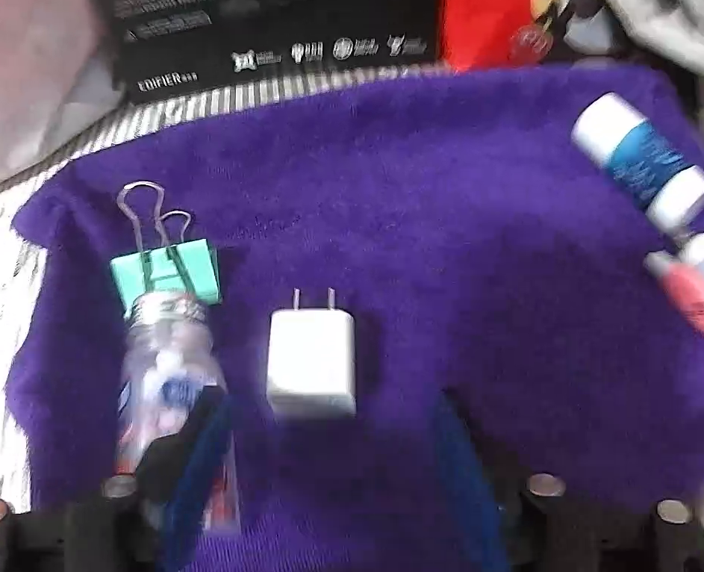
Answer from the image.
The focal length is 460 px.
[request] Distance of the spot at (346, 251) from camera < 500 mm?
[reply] yes
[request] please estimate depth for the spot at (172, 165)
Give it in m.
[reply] 0.198 m
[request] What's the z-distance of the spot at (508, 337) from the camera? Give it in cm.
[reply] 16.9 cm
